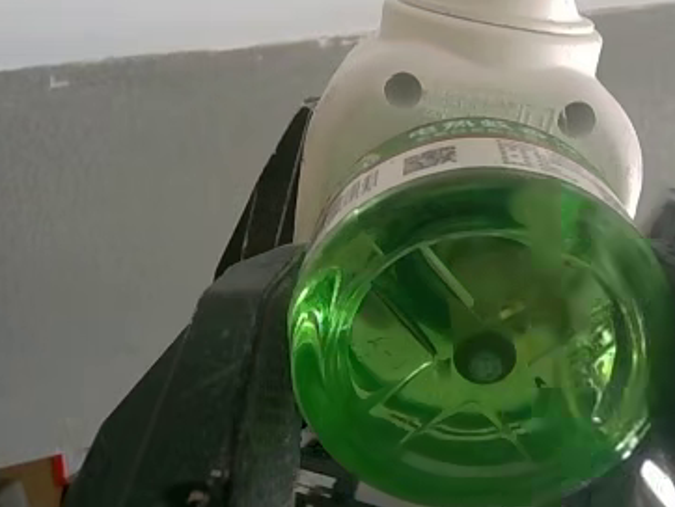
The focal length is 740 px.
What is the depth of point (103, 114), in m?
0.652
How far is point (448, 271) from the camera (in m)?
0.080
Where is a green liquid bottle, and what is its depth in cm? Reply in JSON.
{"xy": [476, 321], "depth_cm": 8.2}
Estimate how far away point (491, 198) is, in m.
0.078
